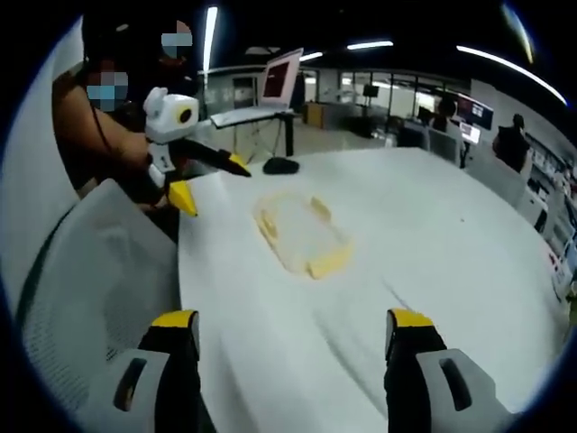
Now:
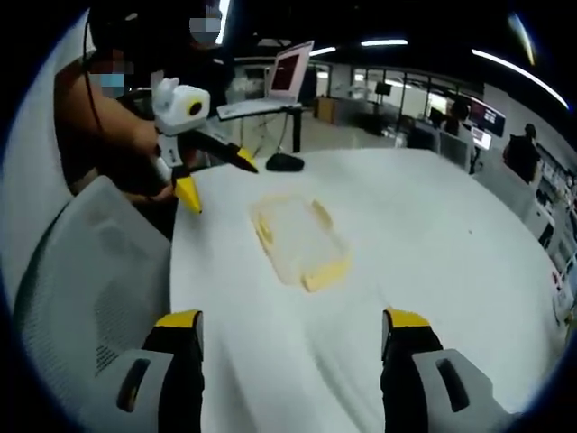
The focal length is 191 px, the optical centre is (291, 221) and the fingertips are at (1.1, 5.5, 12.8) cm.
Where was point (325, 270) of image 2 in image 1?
[328, 259]
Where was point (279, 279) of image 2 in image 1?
[285, 268]
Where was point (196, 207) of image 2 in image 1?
[191, 211]
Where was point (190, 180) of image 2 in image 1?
[184, 184]
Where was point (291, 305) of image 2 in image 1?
[299, 292]
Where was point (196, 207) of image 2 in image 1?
[192, 211]
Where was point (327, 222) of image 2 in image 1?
[327, 217]
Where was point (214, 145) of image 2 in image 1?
[205, 152]
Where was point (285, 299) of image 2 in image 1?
[291, 288]
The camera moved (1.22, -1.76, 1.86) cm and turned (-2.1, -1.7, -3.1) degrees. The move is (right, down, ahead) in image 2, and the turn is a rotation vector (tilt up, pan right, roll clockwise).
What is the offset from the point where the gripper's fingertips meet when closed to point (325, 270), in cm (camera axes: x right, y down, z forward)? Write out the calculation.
In image 1: (328, 259)
Lens distortion: small
Without the rotation = (328, 259) rotated by (2.1, 1.7, 3.1) degrees = (332, 254)
Parallax in y = 254 - 270 = -16 px
Pixels from centre = 254 - 221 = 33 px
Depth = (focal length * move down - pixels from centre * move ahead) / parallax = (191 * (-1.76) - 33 * 1.86) / (-16) = (-336.16 - 61.38) / (-16) = -397.54 / (-16) = 24.8 cm
Right of the camera ≈ 4.6 cm
Down from the camera ≈ 6.5 cm
Offset = (right, down, depth) - fingertips = (4.6, 6.5, 24.8) - (1.1, 5.5, 12.8) = (3.5, 1.0, 12.0) cm
Between the fingers? no
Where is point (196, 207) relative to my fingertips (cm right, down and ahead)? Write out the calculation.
In image 1: (191, 211)
Lens distortion: too large to triangulate
Depth by eye ≈ 21.2 cm
Right of the camera ≈ -11.6 cm
Down from the camera ≈ -1.6 cm
Offset = (right, down, depth) - fingertips = (-11.6, -1.6, 21.2) - (1.1, 5.5, 12.8) = (-12.7, -7.1, 8.4) cm
Between the fingers? no
